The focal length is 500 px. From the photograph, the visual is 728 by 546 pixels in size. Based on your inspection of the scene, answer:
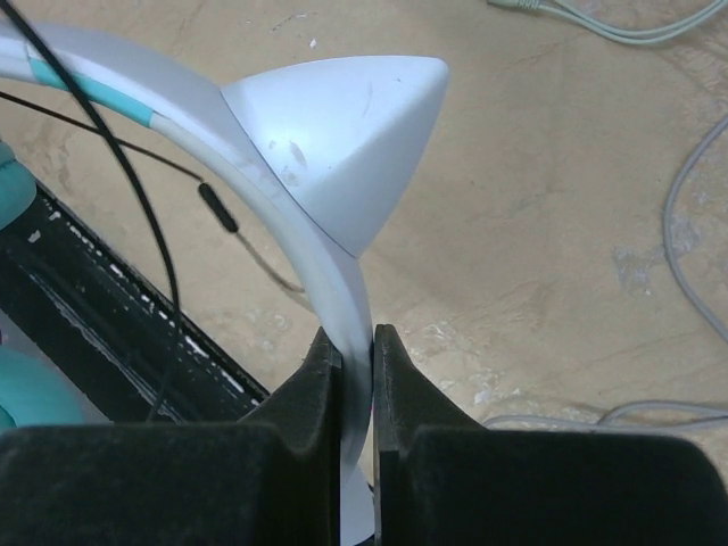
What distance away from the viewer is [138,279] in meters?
0.413

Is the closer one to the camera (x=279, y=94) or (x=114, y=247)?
(x=279, y=94)

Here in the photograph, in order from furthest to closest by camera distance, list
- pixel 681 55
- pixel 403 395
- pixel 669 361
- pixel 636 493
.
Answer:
pixel 669 361
pixel 681 55
pixel 403 395
pixel 636 493

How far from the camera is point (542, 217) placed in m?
0.334

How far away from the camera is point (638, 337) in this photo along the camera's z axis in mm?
328

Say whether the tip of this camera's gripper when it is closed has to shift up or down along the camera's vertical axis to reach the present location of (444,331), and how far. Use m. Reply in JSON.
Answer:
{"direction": "down", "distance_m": 0.025}

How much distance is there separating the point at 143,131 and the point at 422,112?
0.353m

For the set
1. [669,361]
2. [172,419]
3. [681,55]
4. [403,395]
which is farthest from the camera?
[172,419]

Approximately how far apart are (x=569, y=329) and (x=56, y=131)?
0.440m

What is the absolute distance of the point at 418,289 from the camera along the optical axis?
1.180ft

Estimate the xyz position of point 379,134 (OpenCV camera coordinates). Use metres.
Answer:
(0.003, -0.030, 0.107)

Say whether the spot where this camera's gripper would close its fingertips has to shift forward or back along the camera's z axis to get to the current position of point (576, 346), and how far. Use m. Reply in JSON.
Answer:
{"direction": "forward", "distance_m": 0.188}

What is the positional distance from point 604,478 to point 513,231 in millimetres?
322

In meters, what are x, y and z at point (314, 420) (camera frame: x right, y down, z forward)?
(-0.008, 0.023, 0.076)

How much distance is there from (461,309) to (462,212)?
69 millimetres

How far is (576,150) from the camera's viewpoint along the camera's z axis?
32.4 centimetres

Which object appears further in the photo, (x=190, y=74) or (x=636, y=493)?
(x=190, y=74)

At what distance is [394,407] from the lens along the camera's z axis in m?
0.082

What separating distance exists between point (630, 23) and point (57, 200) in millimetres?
464

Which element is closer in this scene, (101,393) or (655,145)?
(655,145)

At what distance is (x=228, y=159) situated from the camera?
99mm

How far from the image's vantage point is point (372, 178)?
0.111 m

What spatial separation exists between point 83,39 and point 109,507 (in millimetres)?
97

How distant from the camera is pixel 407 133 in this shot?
11.1cm

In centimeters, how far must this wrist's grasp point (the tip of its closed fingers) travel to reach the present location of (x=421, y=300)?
21.5

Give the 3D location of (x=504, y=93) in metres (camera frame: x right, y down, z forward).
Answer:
(0.094, -0.120, 0.331)

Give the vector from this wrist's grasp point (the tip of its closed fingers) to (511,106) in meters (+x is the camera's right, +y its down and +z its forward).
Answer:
(0.100, -0.129, 0.181)
